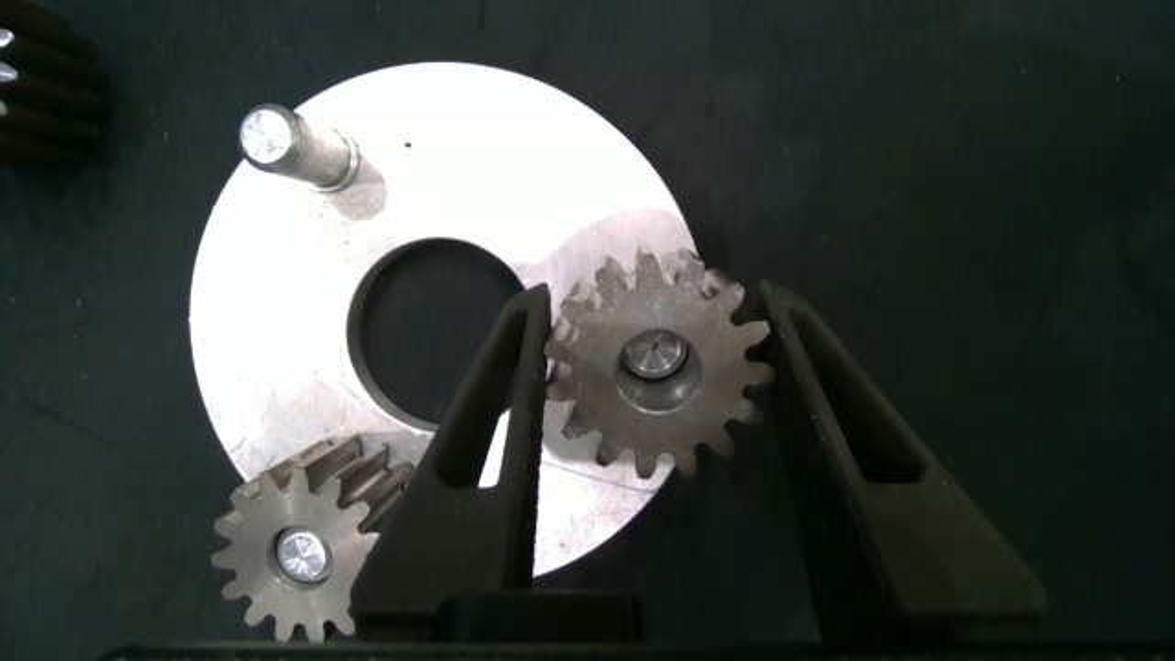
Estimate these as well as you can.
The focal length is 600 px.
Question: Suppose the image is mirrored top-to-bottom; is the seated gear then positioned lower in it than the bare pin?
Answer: no

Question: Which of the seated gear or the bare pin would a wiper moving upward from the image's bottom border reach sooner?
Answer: the seated gear

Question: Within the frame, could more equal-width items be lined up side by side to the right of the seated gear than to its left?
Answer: yes

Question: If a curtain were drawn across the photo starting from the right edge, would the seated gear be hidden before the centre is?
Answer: no

